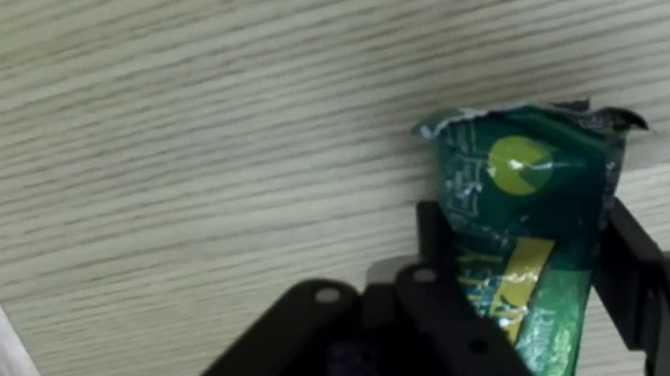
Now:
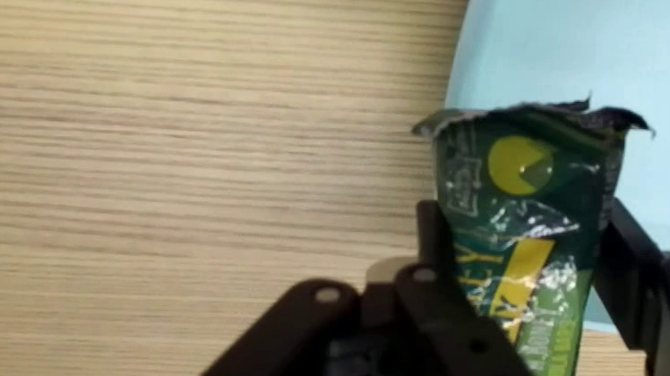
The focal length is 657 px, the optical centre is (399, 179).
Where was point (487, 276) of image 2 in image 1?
moved
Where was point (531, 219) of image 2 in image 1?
moved
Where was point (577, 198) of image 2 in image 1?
moved
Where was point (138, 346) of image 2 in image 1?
out of view
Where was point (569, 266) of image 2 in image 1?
moved
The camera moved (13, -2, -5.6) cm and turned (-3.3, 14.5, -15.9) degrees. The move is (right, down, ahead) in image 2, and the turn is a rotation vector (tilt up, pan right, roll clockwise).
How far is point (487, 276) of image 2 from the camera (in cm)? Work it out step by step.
Match in image 1: it moved, so can't triangulate
Depth by eye ≈ 14.3 cm
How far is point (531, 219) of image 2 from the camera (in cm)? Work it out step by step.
Match in image 1: it moved, so can't triangulate
Depth by eye ≈ 13.8 cm
